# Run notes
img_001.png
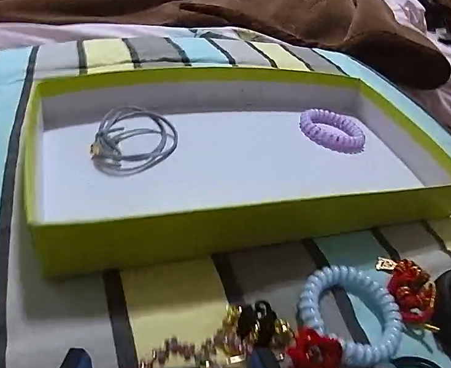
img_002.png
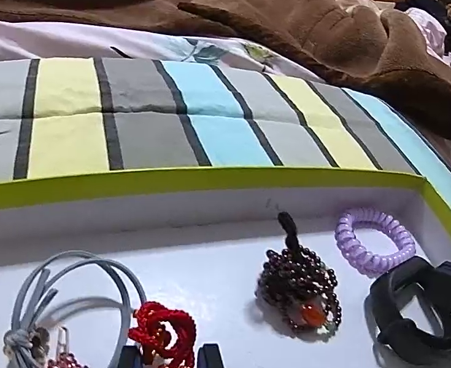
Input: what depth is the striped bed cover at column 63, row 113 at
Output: around 8.7 inches
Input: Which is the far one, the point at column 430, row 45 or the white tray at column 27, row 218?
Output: the point at column 430, row 45
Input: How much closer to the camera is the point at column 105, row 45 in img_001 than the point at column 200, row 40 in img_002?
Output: 3.5 inches
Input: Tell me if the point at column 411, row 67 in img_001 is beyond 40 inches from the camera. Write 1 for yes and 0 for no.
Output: 0
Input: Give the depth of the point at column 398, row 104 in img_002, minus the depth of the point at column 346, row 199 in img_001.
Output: 13.5 inches
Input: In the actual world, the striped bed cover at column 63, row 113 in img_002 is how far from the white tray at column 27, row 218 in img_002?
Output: around 4.2 inches
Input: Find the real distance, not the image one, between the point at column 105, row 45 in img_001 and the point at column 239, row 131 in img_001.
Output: around 8.3 inches
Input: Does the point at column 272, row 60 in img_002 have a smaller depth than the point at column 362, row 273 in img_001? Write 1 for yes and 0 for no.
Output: 0
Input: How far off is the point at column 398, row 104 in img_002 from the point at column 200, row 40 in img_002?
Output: around 12.0 inches
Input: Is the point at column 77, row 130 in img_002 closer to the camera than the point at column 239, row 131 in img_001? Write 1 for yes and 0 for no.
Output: 1
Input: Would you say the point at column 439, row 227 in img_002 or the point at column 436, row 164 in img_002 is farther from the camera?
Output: the point at column 436, row 164 in img_002
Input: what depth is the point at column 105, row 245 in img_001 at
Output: around 5.8 inches
